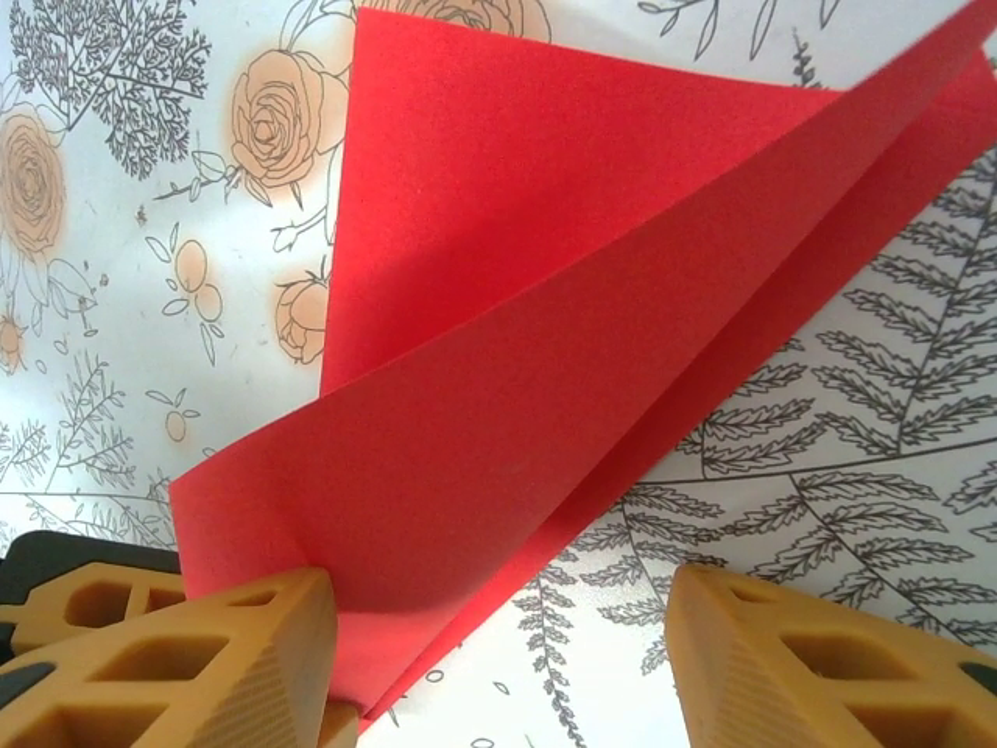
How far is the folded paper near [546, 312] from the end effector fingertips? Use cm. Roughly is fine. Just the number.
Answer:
5
